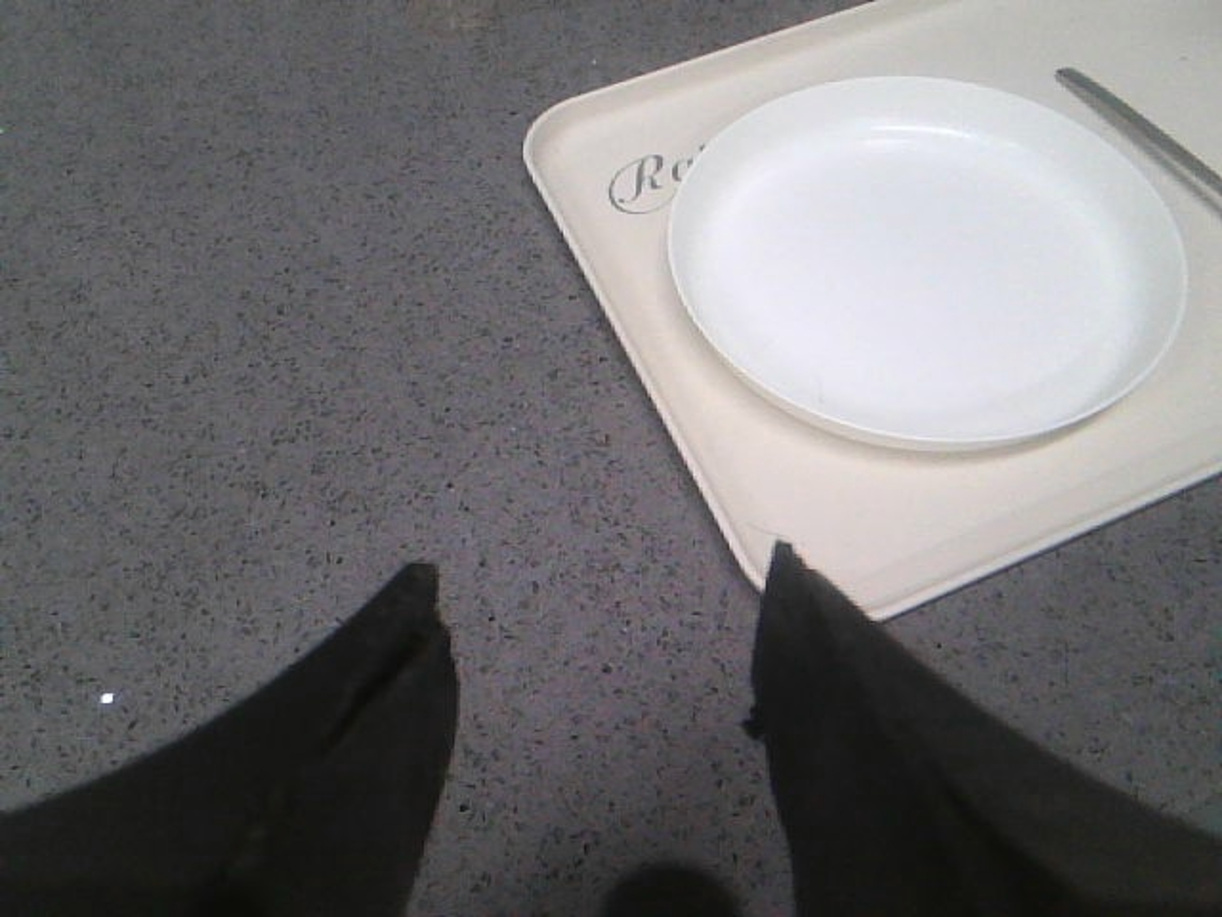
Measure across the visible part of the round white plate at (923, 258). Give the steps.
Physical span ≈ 18.3 cm
Edge pixels: (671, 262), (1184, 262)
Apparent span = 1184 - 671 = 513 px
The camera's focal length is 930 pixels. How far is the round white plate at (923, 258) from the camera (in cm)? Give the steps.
Distance = focal length · physical span / apparent span = 930 · 18.3 / 513 = 33.2 cm
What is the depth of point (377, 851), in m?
0.089
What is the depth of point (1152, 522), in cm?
29.8
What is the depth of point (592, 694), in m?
0.279
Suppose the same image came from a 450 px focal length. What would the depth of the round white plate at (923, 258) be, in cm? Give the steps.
Distance = focal length · physical span / apparent span = 450 · 18.3 / 513 = 16.1 cm
